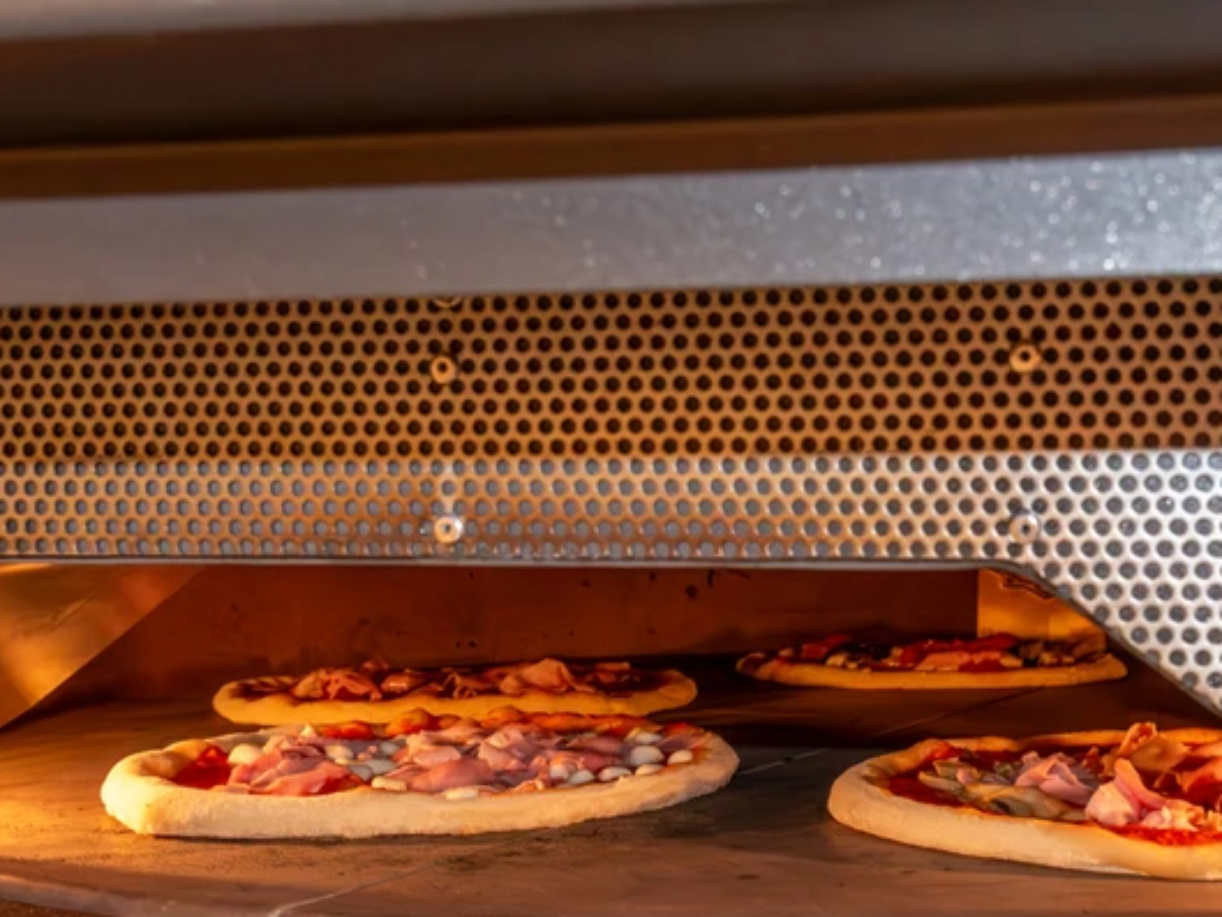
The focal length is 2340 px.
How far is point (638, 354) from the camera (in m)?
0.877
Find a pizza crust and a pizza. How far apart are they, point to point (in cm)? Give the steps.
Pizza crust: pixel (384, 809), depth: about 112.0 cm
Pizza: pixel (416, 779), depth: about 114.9 cm
Offset across the image: about 1.8 cm
Depth offset = 114.9 - 112.0 = 2.9 cm
Straight-line distance = sqrt(offset across the image^2 + depth offset^2) = sqrt(1.8^2 + 2.9^2) = 3.4 cm
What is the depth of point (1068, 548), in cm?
85.0
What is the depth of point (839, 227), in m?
0.796
